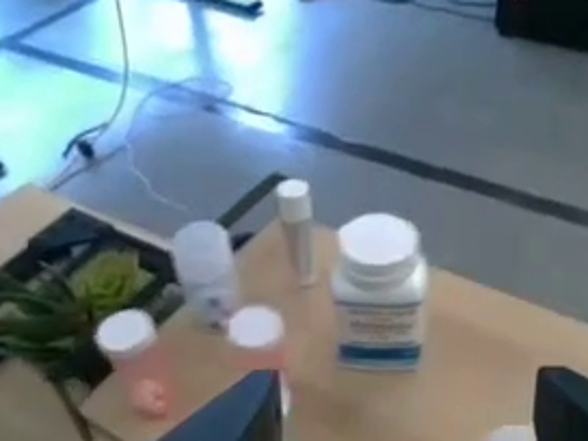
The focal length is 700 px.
Q: What's the distance to the white bottle at [379, 273] from the camera position, in m? Digits only.
A: 0.341
Q: Is the pink bottle at [126, 338]'s width under 0.01 m?
A: no
Q: Give me the width of the white bottle at [379, 273], please. (in m) Digits only.
A: 0.046
Q: Where along the depth axis is the pink bottle at [126, 338], counting from the camera, in m? Digits only.
A: 0.341
